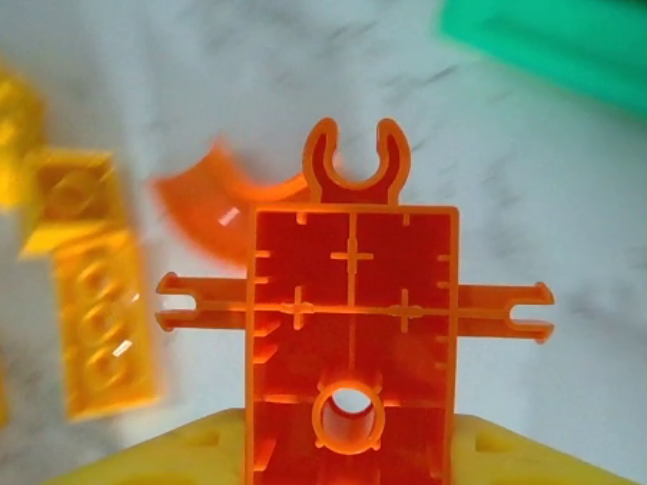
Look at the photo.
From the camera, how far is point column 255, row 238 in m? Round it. 0.08 m.
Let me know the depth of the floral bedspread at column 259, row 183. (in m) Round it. Not found.
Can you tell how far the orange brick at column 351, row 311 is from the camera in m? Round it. 0.08 m.
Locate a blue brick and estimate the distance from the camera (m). Not visible.
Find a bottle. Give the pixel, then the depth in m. No bottle in view.
